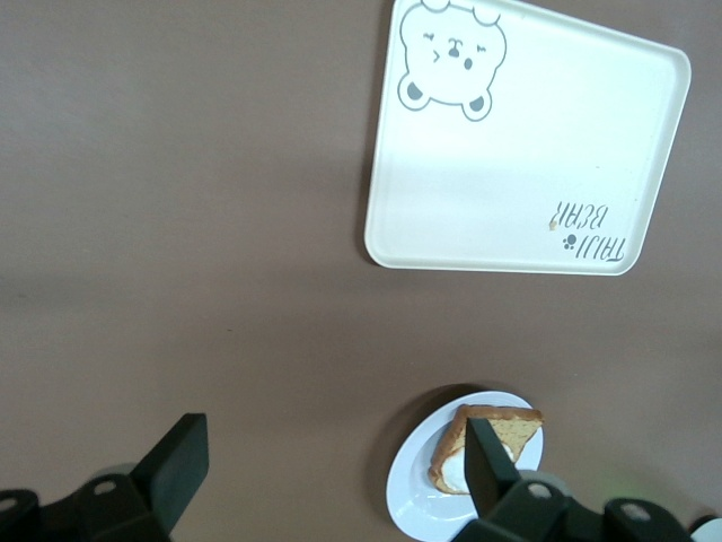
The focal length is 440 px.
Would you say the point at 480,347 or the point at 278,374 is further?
the point at 480,347

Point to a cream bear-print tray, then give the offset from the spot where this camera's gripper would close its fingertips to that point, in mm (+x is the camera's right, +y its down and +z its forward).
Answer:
(530, 136), offset (189, -213, 304)

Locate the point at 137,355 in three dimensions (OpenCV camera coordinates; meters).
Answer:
(-0.211, 0.073, 0.403)

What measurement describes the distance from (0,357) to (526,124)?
1.772 ft

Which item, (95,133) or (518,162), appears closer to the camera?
(95,133)

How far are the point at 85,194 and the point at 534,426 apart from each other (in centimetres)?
52.6

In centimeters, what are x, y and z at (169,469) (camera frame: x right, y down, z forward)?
(-5.5, 5.4, 12.2)

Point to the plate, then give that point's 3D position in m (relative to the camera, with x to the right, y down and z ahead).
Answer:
[420, 497], at (0.069, 0.276, 0.542)

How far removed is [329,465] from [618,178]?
0.486m

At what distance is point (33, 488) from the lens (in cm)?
40.6

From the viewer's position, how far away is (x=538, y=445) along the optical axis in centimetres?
56.0

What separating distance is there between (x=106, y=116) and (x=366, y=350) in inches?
12.73

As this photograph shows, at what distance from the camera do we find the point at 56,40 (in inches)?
12.61

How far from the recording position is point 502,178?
18.58 inches

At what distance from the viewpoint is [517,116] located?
457 millimetres

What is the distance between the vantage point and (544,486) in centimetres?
10.8

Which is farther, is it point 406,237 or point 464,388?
point 464,388

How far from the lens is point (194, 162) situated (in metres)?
0.373

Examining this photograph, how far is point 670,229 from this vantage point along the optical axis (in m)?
0.582
